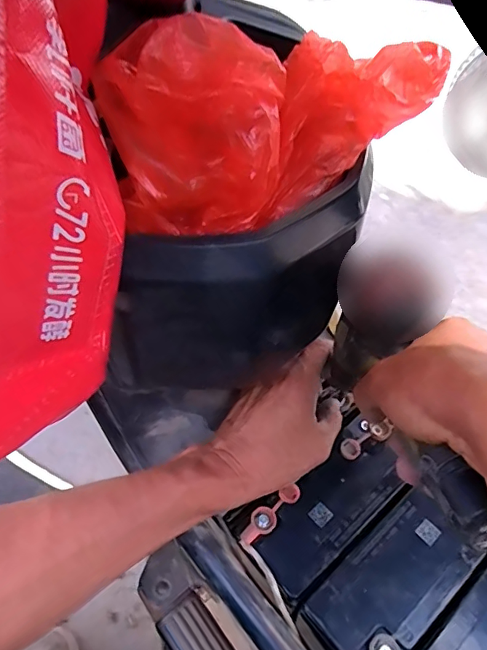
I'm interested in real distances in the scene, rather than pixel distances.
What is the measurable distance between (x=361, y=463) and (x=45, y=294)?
0.340 meters

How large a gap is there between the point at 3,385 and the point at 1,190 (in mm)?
73

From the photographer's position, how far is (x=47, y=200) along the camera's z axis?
0.159 meters

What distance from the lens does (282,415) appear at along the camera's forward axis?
0.371 metres

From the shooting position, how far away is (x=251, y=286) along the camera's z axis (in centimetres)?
25.9

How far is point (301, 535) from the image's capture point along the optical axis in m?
0.398

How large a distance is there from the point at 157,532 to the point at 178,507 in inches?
0.81

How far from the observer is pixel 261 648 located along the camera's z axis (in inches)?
13.40

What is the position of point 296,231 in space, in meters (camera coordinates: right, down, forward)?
(0.028, -0.049, 0.255)

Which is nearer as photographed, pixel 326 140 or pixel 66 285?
pixel 66 285

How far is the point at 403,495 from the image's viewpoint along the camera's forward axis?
16.38 inches

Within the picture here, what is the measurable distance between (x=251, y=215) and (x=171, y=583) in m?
0.295

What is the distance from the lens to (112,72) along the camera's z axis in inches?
8.62

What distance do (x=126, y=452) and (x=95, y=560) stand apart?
105 millimetres

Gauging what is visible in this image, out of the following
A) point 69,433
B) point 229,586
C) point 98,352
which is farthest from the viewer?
point 69,433

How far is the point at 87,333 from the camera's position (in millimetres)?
206

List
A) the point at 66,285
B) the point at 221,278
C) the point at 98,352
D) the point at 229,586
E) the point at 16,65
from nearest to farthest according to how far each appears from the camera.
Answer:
the point at 16,65 → the point at 66,285 → the point at 98,352 → the point at 221,278 → the point at 229,586

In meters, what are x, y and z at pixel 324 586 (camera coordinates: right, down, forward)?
(0.063, 0.201, 0.374)

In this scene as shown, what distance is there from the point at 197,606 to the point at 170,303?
0.839 feet

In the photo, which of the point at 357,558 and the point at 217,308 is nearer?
the point at 217,308

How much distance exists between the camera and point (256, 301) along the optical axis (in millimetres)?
269

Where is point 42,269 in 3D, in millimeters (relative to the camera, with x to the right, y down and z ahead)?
(-70, -19, 169)

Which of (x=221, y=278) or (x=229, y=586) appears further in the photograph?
(x=229, y=586)
